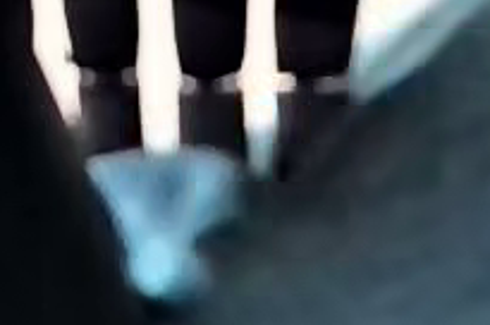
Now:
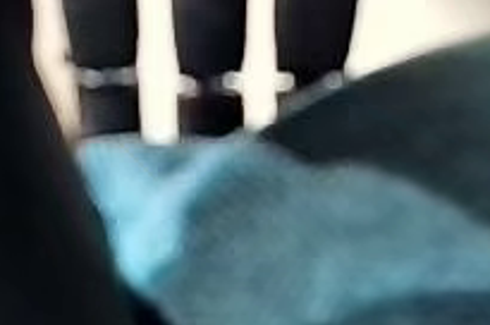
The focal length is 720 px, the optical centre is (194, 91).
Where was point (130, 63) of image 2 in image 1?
moved
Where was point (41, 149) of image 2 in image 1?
on the gripper
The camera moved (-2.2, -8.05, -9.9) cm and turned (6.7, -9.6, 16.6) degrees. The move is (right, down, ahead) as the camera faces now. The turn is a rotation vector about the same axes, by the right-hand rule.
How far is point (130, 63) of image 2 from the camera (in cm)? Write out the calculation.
Match in image 1: it moved, so can't triangulate
Depth ≈ 14.4 cm
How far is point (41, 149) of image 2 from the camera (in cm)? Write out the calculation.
Match in image 1: it moves with the camera, so can't triangulate
Depth ≈ 6.5 cm
